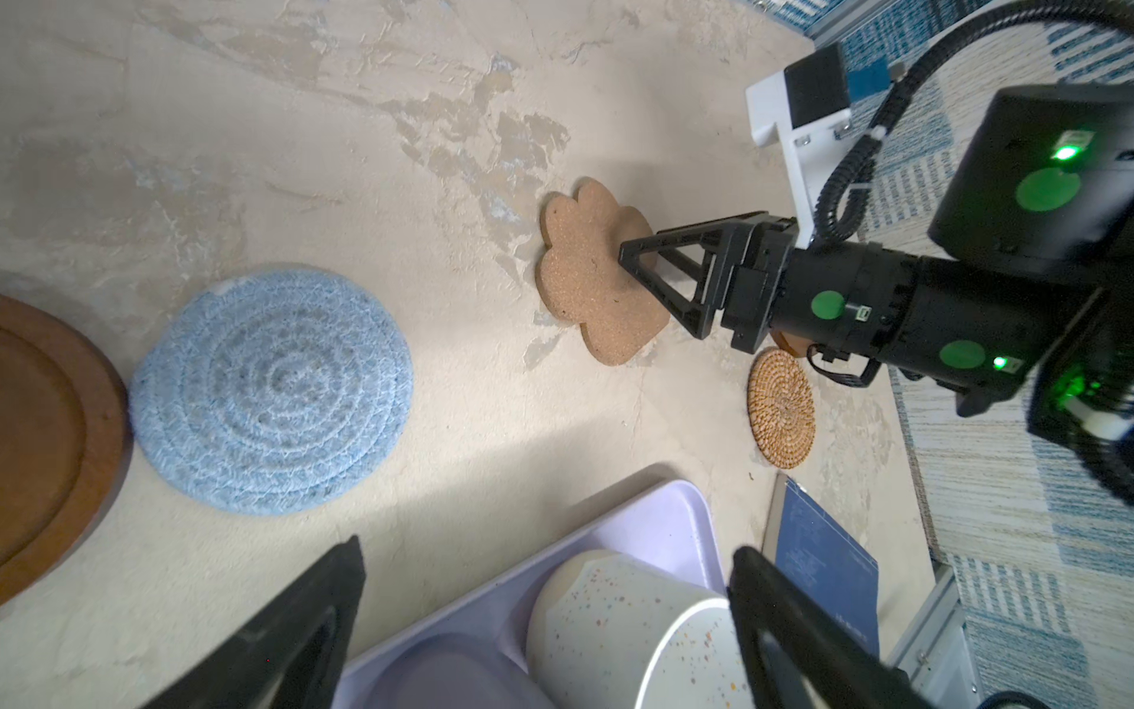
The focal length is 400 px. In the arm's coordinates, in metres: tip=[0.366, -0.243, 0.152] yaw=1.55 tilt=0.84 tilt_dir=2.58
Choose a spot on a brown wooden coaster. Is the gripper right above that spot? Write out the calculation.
Brown wooden coaster: at (77, 454)
Going straight down, the gripper lands at: (412, 502)
Offset right in the picture ≈ -0.123 m
Offset up in the picture ≈ 0.025 m
Picture right, in the arm's axes = (cos(yaw), sin(yaw)) = (cos(1.55), sin(1.55)) = (0.021, 1.000)
Picture up, in the arm's axes = (-sin(yaw), cos(yaw)) = (-1.000, 0.021)
Move = offset right × picture right + offset up × picture up = -0.123 × (0.021, 1.000) + 0.025 × (-1.000, 0.021) = (-0.028, -0.122) m
Target = tip + move = (0.366, -0.243) + (-0.028, -0.122) = (0.338, -0.365) m
Distance to move = √((-0.028)² + (-0.122)²) = 0.125 m
Lined up (within 0.02 m)? 0.125 ≥ 0.02, so no
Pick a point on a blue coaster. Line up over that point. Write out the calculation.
Blue coaster: at (273, 382)
Going straight down, the gripper lands at: (412, 502)
Offset right in the picture ≈ -0.066 m
Offset up in the picture ≈ 0.054 m
Picture right, in the arm's axes = (cos(yaw), sin(yaw)) = (cos(1.55), sin(1.55)) = (0.021, 1.000)
Picture up, in the arm's axes = (-sin(yaw), cos(yaw)) = (-1.000, 0.021)
Move = offset right × picture right + offset up × picture up = -0.066 × (0.021, 1.000) + 0.054 × (-1.000, 0.021) = (-0.055, -0.065) m
Target = tip + move = (0.366, -0.243) + (-0.055, -0.065) = (0.311, -0.308) m
Distance to move = √((-0.055)² + (-0.065)²) = 0.085 m
Lined up to begin with (within 0.02 m)? 0.085 ≥ 0.02, so no
